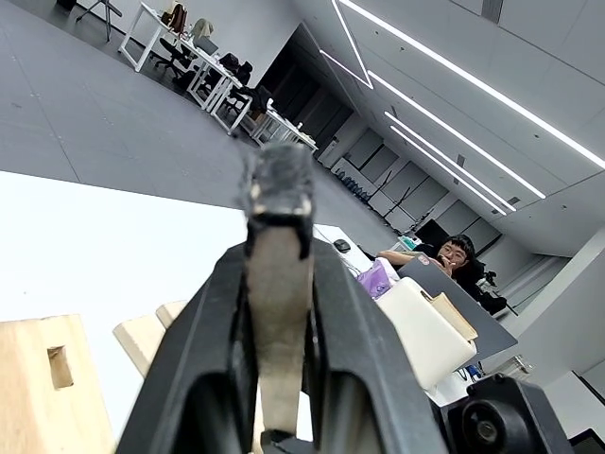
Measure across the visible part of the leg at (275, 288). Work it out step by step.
Real span: about 1.4 cm
Opposite edges: (247, 289), (312, 287)
Apparent span = sqrt((312 - 247)^2 + (289 - 287)^2) = 65 px
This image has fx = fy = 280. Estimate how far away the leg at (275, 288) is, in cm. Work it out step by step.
Depth = focal length * real span / apparent span = 280 * 1.4 / 65 = 6.0 cm
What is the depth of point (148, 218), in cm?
49.1
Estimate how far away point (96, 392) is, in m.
0.234
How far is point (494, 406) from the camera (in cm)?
12.8
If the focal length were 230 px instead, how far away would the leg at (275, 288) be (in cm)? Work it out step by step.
Depth = focal length * real span / apparent span = 230 * 1.4 / 65 = 5.0 cm
